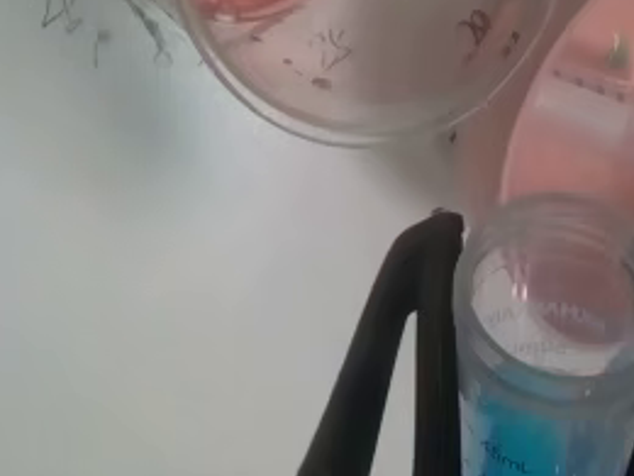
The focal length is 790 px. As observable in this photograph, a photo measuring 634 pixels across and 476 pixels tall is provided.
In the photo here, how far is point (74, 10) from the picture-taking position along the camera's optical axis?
0.233 meters

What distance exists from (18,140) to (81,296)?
0.054 meters

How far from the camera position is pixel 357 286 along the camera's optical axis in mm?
310

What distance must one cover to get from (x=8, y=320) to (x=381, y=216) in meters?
0.126

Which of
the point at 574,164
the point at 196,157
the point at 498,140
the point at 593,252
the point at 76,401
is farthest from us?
the point at 574,164

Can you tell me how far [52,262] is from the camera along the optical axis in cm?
26.2

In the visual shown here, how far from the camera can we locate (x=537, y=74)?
20.9 cm

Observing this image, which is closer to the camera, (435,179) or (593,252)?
(593,252)

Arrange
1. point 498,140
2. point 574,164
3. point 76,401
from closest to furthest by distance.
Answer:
point 498,140 < point 76,401 < point 574,164

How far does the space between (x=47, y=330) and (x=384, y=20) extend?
0.481ft

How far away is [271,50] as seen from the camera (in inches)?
10.10

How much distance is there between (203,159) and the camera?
10.42 inches

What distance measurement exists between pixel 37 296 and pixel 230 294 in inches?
2.37

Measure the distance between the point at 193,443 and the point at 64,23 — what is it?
158 millimetres

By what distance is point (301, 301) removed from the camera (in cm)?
30.3

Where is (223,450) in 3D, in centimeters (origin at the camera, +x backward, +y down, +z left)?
(-32.0, 8.3, 3.5)

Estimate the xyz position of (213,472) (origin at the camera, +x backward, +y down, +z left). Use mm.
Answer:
(-323, 93, 39)

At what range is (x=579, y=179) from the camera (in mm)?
314

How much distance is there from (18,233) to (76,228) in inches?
0.62

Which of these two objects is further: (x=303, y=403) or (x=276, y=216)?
(x=303, y=403)

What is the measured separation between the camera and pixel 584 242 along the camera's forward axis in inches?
4.24

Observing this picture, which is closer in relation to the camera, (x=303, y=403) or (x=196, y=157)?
(x=196, y=157)

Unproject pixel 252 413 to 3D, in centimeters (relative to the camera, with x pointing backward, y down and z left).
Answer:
(-31.7, 6.9, 2.4)
